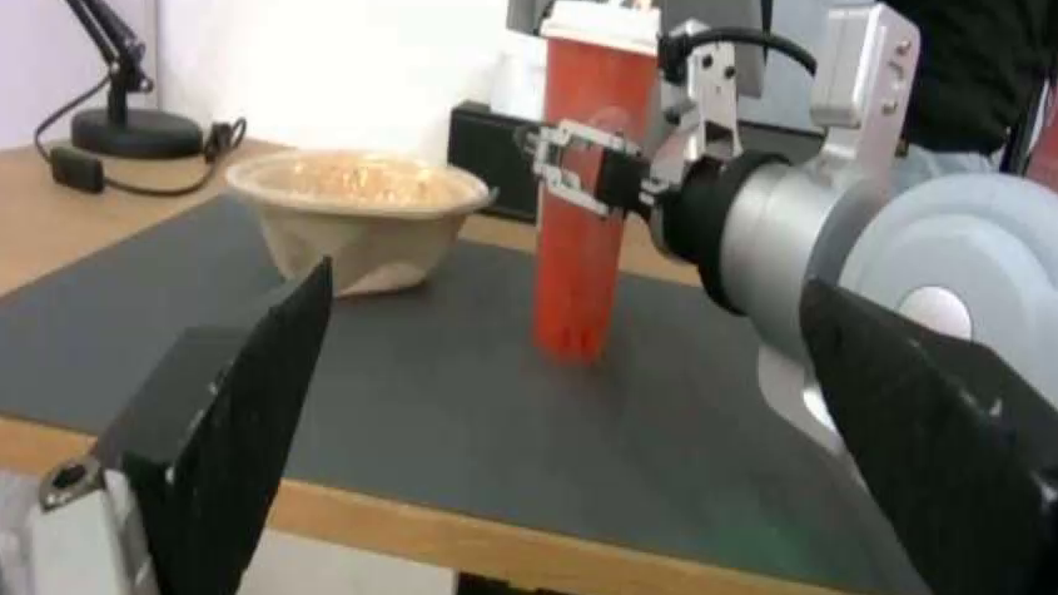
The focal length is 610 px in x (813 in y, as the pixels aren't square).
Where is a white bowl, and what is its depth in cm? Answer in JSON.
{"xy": [382, 213], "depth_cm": 44.1}
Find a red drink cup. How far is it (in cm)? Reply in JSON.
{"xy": [600, 44], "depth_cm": 38.9}
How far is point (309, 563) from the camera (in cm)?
116.2
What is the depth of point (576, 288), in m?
0.440
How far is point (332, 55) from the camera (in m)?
0.933
